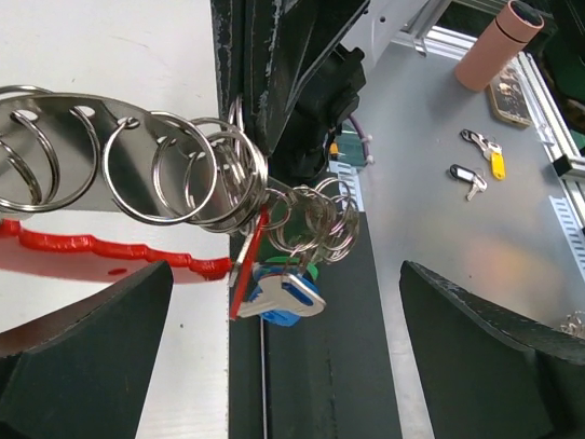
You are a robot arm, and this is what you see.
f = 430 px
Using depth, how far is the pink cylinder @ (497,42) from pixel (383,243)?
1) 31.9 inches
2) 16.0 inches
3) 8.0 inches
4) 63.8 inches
2)
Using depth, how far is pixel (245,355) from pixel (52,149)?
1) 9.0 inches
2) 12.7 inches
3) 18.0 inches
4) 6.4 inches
2)
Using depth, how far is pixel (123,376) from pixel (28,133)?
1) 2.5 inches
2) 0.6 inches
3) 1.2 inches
1)
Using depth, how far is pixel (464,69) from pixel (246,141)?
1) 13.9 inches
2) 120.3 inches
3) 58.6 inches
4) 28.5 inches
4)
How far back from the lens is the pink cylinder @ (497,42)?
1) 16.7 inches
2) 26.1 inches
2)
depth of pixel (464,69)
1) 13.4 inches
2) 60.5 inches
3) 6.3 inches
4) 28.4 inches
4)
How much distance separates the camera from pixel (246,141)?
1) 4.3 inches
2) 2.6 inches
1)
